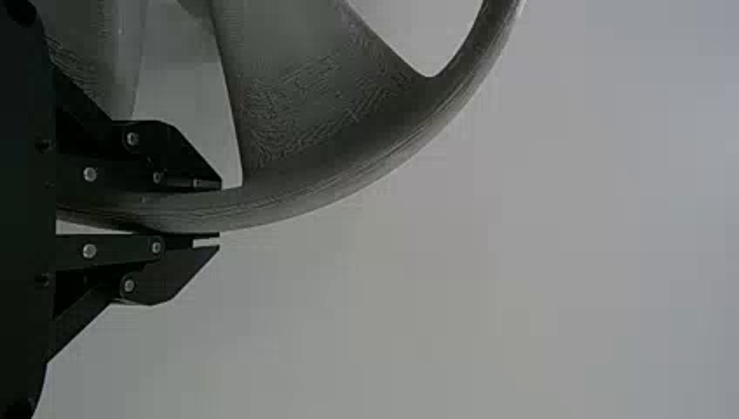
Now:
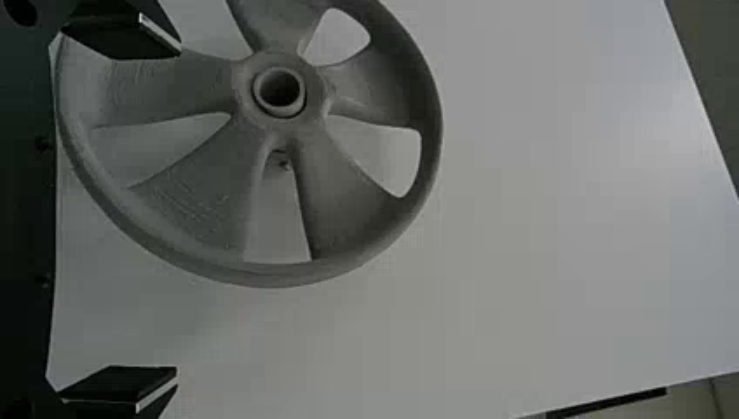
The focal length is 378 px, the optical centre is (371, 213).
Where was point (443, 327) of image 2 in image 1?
[456, 327]
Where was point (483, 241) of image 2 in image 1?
[546, 209]
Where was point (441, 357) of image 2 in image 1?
[445, 370]
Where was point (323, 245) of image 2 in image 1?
[253, 169]
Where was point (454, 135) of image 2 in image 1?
[532, 35]
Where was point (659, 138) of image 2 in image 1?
out of view
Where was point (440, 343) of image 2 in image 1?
[446, 349]
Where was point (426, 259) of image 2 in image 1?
[449, 221]
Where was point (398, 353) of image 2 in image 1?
[379, 353]
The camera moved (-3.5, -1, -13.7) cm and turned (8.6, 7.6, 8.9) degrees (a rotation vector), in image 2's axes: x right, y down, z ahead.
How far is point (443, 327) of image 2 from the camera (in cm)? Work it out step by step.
In image 1: (456, 327)
Lens distortion: small
With the camera's turn undone = (456, 327) rotated by (-8.6, -7.6, -8.9) degrees = (429, 377)
Disparity in y = 377 - 327 = 50 px
Pixels from centre = 377 - 213 = 164 px
Depth = (focal length × move down - pixels from centre × move ahead) / disparity = (378 × (-1) - 164 × (-13.7)) / 50 = (-378 - (-2246.8)) / 50 = 1868.8 / 50 = 37.4 cm
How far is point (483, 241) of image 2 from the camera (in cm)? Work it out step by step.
In image 1: (546, 209)
Lens distortion: small
With the camera's turn undone = (546, 209) rotated by (-8.6, -7.6, -8.9) degrees = (491, 243)
Disparity in x = 491 - 483 = 8 px, too small to triangulate
Depth ≈ 41.0 cm
